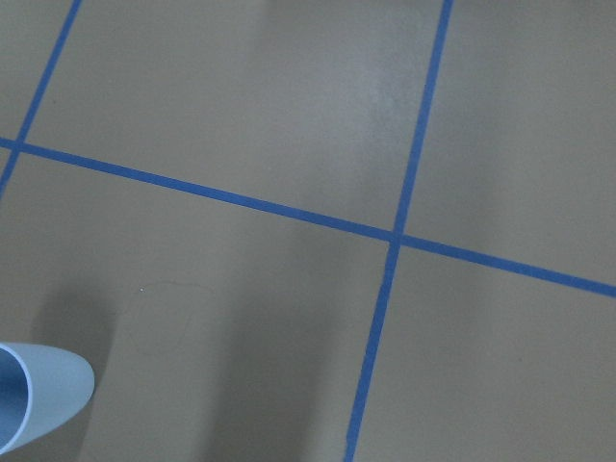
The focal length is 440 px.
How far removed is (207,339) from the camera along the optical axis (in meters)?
0.410

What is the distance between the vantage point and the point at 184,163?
0.456m

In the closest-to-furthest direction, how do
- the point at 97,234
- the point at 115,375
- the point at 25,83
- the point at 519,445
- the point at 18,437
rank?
the point at 18,437
the point at 519,445
the point at 115,375
the point at 97,234
the point at 25,83

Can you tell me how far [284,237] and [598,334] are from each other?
29.0cm

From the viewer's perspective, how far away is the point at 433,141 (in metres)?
0.439

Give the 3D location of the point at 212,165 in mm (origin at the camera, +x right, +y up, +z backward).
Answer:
(-98, 66, -453)

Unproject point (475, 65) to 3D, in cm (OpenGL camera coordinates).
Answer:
(17.2, 16.8, -45.5)

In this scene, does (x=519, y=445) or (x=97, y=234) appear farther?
(x=97, y=234)

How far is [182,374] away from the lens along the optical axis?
1.326ft

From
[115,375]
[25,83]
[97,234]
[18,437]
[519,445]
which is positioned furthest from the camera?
[25,83]

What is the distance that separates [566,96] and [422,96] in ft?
0.461

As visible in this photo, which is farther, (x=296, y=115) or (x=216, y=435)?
(x=296, y=115)

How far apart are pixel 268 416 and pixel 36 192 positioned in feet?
1.074

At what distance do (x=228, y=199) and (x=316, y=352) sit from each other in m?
0.170

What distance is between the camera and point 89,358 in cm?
41.5

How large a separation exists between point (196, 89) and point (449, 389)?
1.270 ft

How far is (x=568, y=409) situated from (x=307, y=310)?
23.5 cm

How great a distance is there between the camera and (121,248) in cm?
43.8

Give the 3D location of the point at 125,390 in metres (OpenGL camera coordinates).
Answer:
(-0.167, -0.147, -0.405)

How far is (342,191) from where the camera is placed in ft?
1.424

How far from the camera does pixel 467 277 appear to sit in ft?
1.325

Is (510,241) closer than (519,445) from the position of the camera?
No

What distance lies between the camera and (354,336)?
1.311 feet
